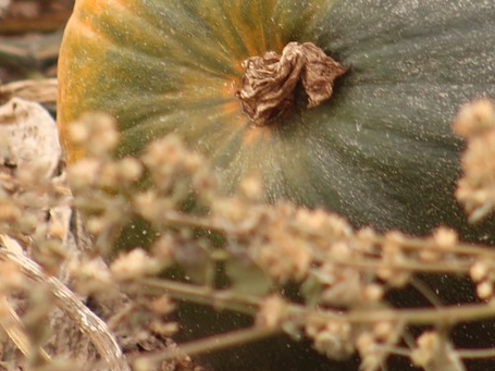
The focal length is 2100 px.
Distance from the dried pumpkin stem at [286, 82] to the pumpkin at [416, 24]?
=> The Euclidean distance from the pumpkin at [416, 24] to the dried pumpkin stem at [286, 82] measures 4.9 cm.
